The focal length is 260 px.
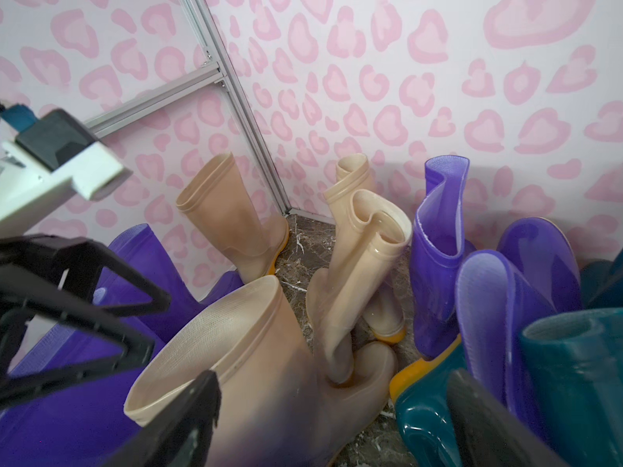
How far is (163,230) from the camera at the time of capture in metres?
0.647

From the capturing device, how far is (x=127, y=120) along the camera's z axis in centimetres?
51.9

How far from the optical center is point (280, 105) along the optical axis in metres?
0.626

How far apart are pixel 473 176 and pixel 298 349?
399mm

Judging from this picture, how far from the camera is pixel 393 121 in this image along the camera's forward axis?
1.555 ft

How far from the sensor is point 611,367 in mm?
105

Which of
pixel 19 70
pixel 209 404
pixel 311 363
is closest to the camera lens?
pixel 209 404

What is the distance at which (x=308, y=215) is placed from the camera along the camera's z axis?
2.634 feet

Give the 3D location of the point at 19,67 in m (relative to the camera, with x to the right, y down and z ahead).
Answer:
(-0.448, -0.239, 0.441)

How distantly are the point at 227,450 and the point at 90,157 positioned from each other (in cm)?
22.1

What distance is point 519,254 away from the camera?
0.313 metres

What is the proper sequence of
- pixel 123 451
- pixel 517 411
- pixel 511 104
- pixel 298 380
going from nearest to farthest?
pixel 123 451, pixel 517 411, pixel 298 380, pixel 511 104

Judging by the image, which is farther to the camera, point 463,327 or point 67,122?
point 67,122

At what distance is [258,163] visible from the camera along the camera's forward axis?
78.4 cm

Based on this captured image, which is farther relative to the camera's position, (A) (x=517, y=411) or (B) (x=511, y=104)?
(B) (x=511, y=104)

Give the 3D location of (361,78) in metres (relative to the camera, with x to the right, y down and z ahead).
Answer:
(0.091, -0.258, 0.464)

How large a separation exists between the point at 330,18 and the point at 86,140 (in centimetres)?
42.2

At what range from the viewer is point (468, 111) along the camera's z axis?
0.388 m

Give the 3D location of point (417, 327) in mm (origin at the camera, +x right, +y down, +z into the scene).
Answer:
(163, 135, 389)

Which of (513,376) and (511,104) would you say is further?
(511,104)

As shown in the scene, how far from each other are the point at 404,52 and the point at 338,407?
0.485 m

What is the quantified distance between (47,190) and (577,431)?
299 mm

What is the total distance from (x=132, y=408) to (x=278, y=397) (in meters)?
0.112
